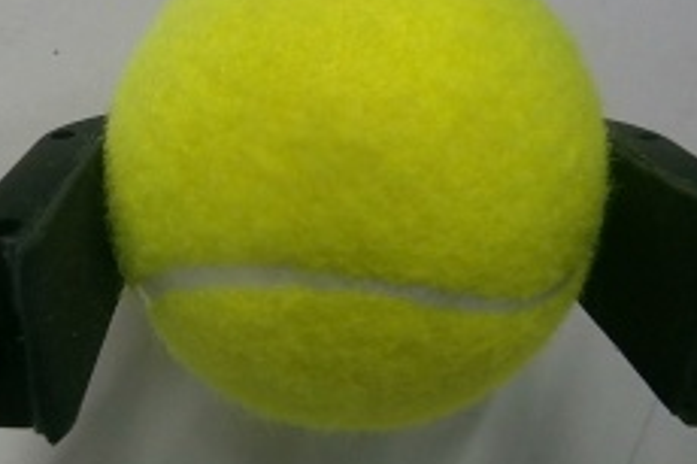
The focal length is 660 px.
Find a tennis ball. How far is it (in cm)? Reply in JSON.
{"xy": [359, 134], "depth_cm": 7.2}
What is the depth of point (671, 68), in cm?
16.1
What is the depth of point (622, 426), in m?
0.13
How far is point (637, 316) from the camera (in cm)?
9.3
